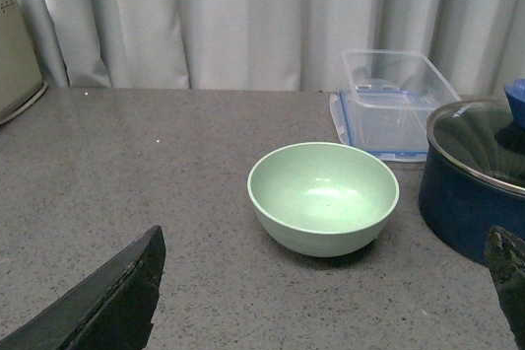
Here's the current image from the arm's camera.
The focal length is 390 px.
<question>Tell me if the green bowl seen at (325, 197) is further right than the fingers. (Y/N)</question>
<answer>Y</answer>
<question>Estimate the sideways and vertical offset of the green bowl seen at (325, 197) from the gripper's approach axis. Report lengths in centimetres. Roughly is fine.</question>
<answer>right 3 cm; down 19 cm</answer>
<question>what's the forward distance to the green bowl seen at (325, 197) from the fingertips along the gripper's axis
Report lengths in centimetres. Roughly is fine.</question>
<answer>26 cm</answer>
